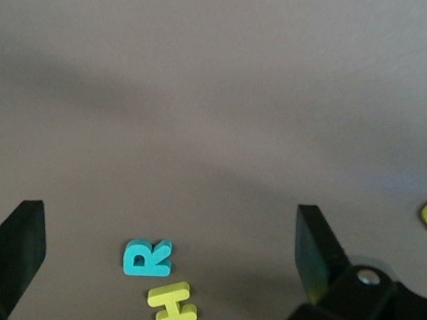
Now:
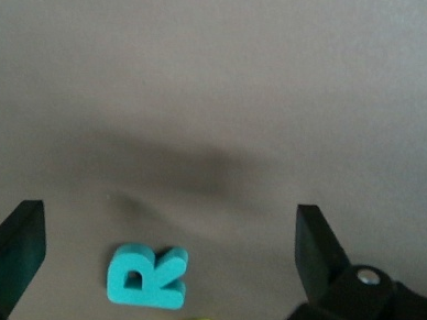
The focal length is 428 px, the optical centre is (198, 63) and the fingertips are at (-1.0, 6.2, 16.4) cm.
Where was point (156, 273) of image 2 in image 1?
[154, 255]
